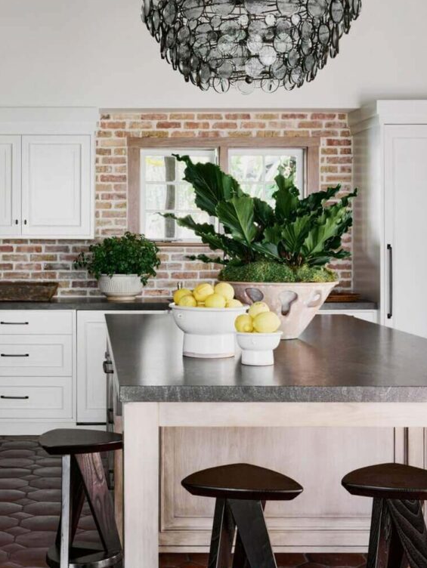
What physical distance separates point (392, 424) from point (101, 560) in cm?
122

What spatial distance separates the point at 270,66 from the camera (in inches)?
173

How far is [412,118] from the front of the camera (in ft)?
22.1

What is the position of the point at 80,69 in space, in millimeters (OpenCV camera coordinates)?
(-965, -1551, 7033)

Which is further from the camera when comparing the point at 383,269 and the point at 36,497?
the point at 383,269

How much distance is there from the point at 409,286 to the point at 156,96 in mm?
2258

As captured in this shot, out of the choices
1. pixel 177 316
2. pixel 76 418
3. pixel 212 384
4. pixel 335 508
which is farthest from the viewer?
pixel 76 418

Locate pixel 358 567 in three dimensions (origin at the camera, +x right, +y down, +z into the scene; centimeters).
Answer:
(61, 119, 433)

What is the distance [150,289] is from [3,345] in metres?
1.29

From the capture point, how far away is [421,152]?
22.2 ft

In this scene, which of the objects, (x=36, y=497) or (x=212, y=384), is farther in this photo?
(x=36, y=497)

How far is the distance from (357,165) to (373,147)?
20.7 inches

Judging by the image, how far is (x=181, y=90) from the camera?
713 centimetres

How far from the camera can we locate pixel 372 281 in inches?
279

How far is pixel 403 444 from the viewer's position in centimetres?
412

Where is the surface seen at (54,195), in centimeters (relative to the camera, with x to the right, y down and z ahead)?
(-112, -62, 691)

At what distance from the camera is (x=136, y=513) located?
9.78ft

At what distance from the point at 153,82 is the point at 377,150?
1687 millimetres

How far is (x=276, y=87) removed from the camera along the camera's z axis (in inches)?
186

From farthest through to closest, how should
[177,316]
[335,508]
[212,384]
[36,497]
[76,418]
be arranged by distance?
[76,418]
[36,497]
[335,508]
[177,316]
[212,384]

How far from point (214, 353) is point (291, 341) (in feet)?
2.02

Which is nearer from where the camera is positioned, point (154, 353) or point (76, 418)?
point (154, 353)

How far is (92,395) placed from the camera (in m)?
6.83
